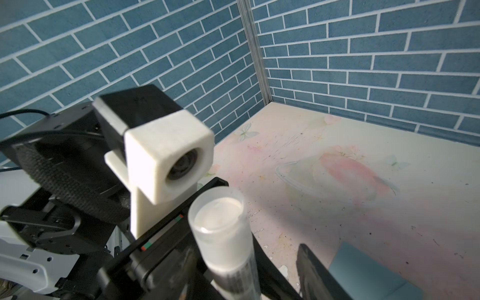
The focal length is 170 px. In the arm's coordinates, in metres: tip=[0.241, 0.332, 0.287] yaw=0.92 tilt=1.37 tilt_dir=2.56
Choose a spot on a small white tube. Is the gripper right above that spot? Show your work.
Small white tube: pixel (219, 223)
Going straight down, the gripper lands at: (242, 253)
Gap right in the image: about 0.001 m
Gap up in the image: about -0.003 m
Image right, in the arm's axes = (cos(yaw), sin(yaw)) = (cos(0.92), sin(0.92)) = (0.606, 0.796)
Image up, in the arm's axes = (-sin(yaw), cos(yaw)) = (-0.796, 0.606)
Move = gap right * image right + gap up * image up = 0.001 * (0.606, 0.796) + (-0.003) * (-0.796, 0.606) = (0.003, -0.001) m
New position = tip + move = (0.241, 0.332) + (0.003, -0.001) = (0.244, 0.331) m
Distance to move = sqrt(0.003^2 + (-0.001)^2) = 0.003 m
Lined up (within 0.02 m)? 0.003 < 0.02, so yes
